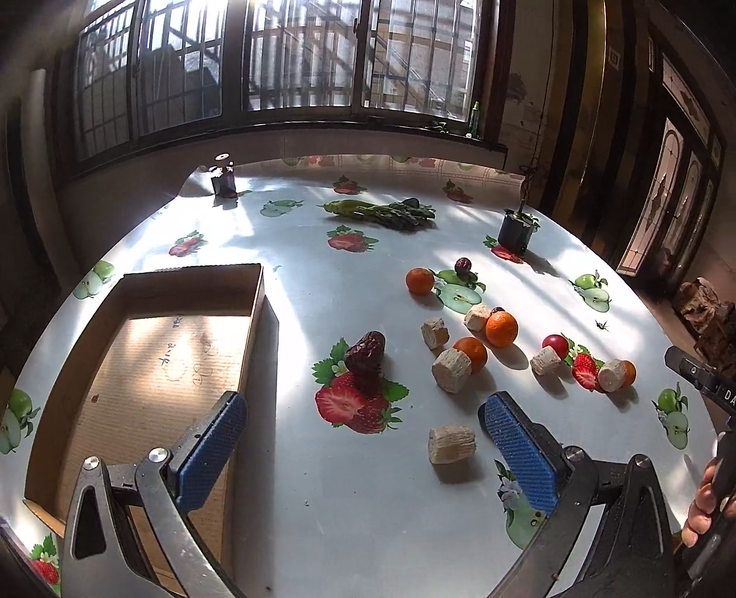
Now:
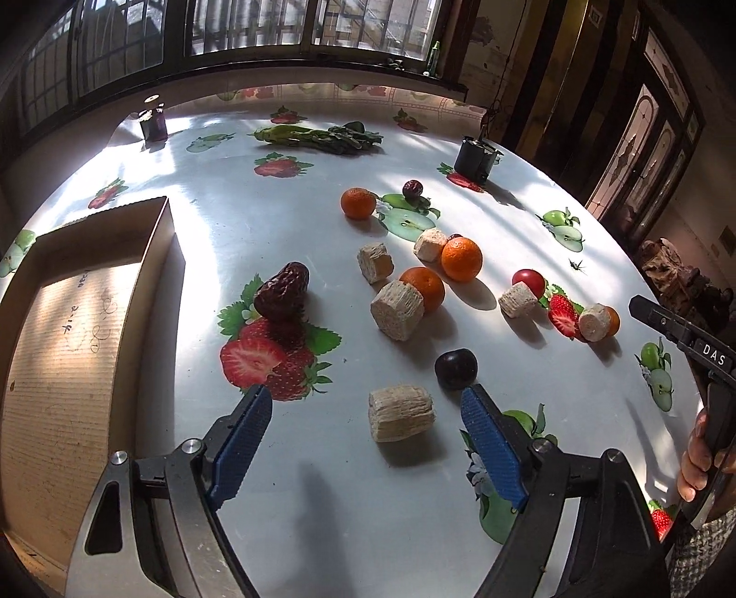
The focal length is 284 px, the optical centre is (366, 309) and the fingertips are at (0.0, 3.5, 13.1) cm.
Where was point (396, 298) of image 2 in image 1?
[451, 362]
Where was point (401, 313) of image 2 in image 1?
[455, 373]
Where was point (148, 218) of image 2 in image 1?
[248, 280]
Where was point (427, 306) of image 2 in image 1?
[473, 367]
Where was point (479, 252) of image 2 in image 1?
[515, 323]
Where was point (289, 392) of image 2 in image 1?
[369, 428]
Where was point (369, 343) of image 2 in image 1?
[429, 395]
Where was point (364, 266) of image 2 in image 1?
[426, 335]
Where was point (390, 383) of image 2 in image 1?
[445, 423]
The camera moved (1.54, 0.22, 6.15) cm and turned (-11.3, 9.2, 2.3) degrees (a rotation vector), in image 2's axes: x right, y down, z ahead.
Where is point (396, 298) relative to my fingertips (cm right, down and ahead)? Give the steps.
In image 1: (451, 362)
Lens distortion: small
With the camera's turn undone = (451, 362) rotated by (11.3, -9.2, -2.3) degrees = (403, 302)
Shift in x = 403 - 396 = 7 px, too small to triangulate
Depth by eye ≈ 16.7 cm
Right of the camera = (x - centre x) · depth / focal length = (396 - 366) · 16.7 / 284 = 1.8 cm
Down from the camera = (y - centre y) · depth / focal length = (298 - 309) · 16.7 / 284 = -0.6 cm
Offset = (right, down, depth) - fingertips = (1.8, -0.6, 16.7) - (0.0, 3.5, 13.1) = (1.8, -4.1, 3.6) cm
Between the fingers? no
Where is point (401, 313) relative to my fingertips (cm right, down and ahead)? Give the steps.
In image 1: (455, 373)
Lens distortion: small
With the camera's turn undone = (455, 373) rotated by (11.3, -9.2, -2.3) degrees = (407, 312)
Shift in x = 407 - 401 = 6 px, too small to triangulate
Depth by eye ≈ 16.3 cm
Right of the camera = (x - centre x) · depth / focal length = (401 - 366) · 16.3 / 284 = 2.0 cm
Down from the camera = (y - centre y) · depth / focal length = (313 - 309) · 16.3 / 284 = 0.2 cm
Offset = (right, down, depth) - fingertips = (2.0, 0.2, 16.3) - (0.0, 3.5, 13.1) = (2.0, -3.3, 3.2) cm
Between the fingers? no
